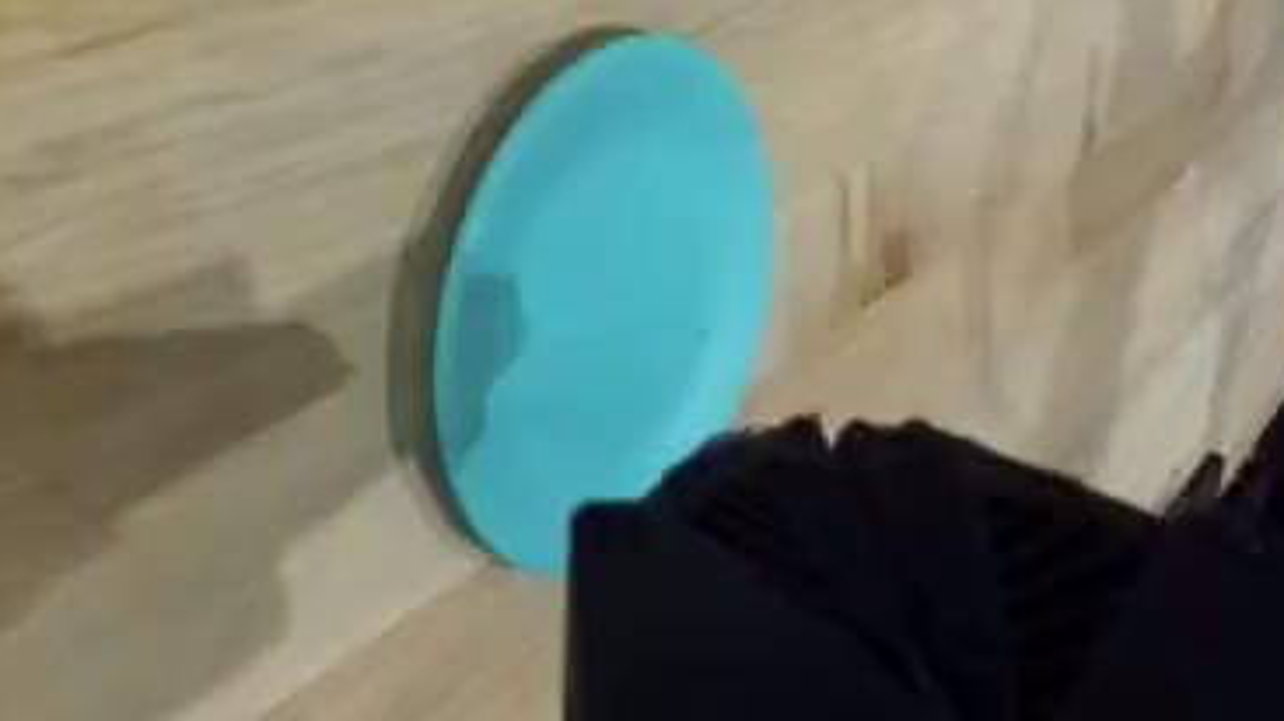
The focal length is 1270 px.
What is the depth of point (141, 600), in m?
0.199
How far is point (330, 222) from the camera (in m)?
0.210
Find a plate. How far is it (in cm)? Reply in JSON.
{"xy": [607, 285], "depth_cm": 26.7}
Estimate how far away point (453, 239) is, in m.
0.234
